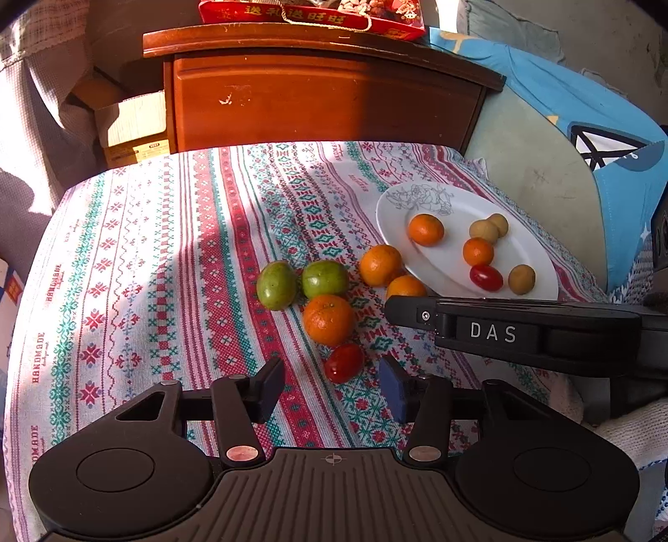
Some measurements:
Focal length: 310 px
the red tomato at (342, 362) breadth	2.6 cm.
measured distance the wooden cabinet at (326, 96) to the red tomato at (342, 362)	32.4 cm.
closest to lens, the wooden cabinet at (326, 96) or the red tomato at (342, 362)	The red tomato.
